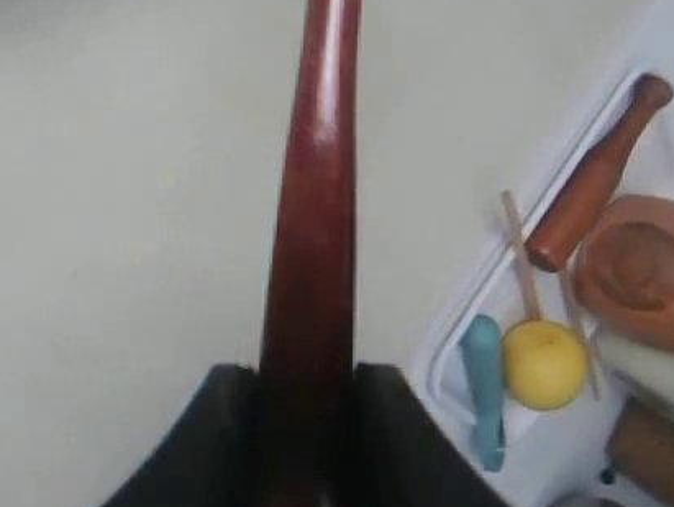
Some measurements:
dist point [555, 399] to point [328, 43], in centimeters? 47.2 cm
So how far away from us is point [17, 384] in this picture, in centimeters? 30.7 cm
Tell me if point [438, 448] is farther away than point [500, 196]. No
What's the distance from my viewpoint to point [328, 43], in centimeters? 11.1 cm
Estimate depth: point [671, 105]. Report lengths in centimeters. 62.2 cm
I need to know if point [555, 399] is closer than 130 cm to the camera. Yes
